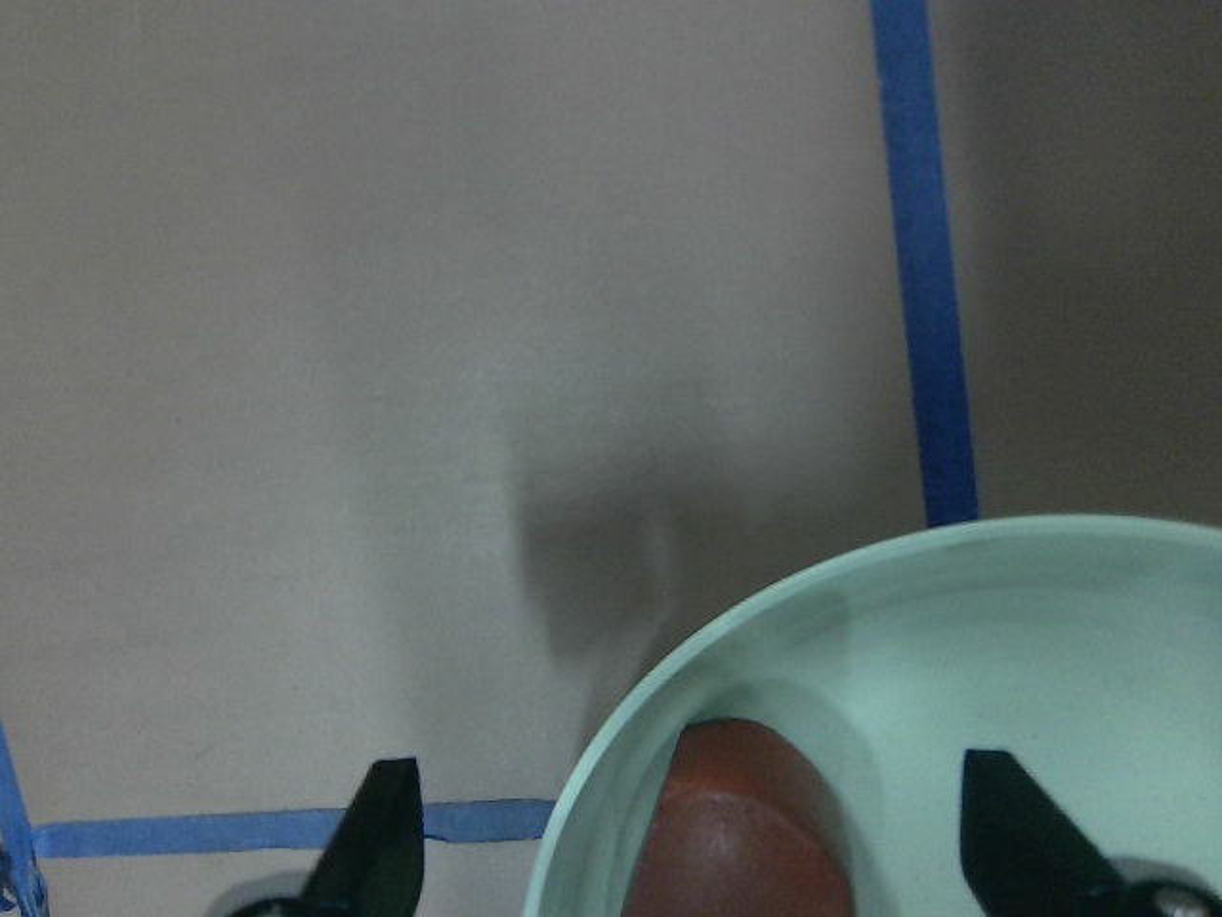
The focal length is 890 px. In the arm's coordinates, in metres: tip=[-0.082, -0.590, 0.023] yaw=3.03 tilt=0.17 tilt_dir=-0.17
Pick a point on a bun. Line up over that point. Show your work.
Bun: at (736, 830)
Going straight down, the gripper lands at: (684, 779)
Error right in the picture ~ 0.010 m
Error up in the picture ~ -0.005 m
Picture right, in the arm's axes = (cos(yaw), sin(yaw)) = (cos(3.03), sin(3.03)) = (-0.994, 0.111)
Picture up, in the arm's axes = (-sin(yaw), cos(yaw)) = (-0.111, -0.994)
Move = error right * picture right + error up * picture up = 0.010 * (-0.994, 0.111) + (-0.005) * (-0.111, -0.994) = (-0.009, 0.006) m
Target = tip + move = (-0.082, -0.590) + (-0.009, 0.006) = (-0.091, -0.584) m
Distance to move = sqrt((-0.009)**2 + 0.006**2) = 0.011 m
Lined up to begin with (within 0.02 m)? 0.011 < 0.02, so yes
